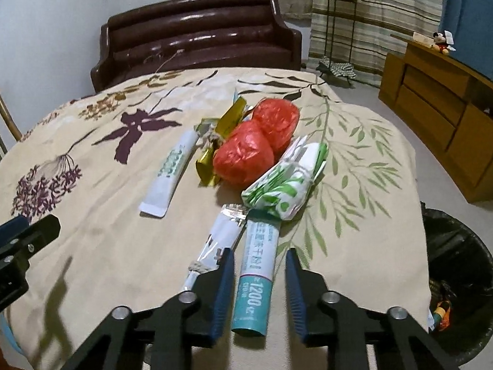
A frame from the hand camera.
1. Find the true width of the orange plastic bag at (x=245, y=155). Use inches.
1.7 in
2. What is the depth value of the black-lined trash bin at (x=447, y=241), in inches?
10.8 in
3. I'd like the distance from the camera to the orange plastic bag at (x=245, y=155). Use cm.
15.0 cm
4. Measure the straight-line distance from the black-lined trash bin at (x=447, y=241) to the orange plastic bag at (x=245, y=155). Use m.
0.358 m
